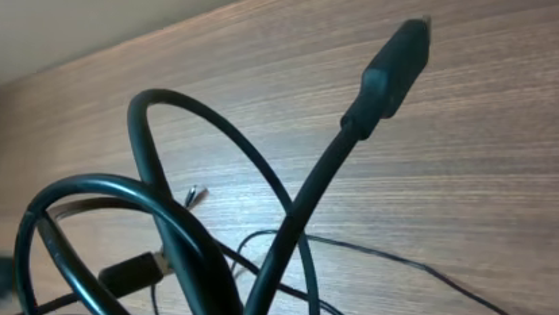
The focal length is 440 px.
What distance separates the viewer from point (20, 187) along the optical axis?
0.717 metres

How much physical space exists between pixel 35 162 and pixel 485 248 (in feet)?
2.252

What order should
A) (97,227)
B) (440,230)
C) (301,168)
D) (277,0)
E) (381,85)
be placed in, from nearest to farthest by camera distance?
(381,85), (440,230), (301,168), (277,0), (97,227)

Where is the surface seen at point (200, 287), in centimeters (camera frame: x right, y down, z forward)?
(-1.6, 2.6, 8.4)

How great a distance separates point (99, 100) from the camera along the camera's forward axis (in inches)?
25.84

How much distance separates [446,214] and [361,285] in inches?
3.53

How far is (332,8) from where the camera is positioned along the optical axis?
0.465 m

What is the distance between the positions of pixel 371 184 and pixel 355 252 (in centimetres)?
6.0

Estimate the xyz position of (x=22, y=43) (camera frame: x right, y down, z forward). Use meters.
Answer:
(-0.424, -0.187, 0.699)

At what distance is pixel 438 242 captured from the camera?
1.136 ft

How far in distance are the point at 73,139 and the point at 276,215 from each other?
0.406m

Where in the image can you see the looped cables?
(296,225)

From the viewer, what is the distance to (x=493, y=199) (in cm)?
33.5

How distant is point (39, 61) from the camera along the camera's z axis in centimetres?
75.7

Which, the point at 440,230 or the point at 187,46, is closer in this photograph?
the point at 440,230

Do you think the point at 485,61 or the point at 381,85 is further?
the point at 485,61

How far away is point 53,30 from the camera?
657 millimetres

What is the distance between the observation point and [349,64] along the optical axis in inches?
17.16
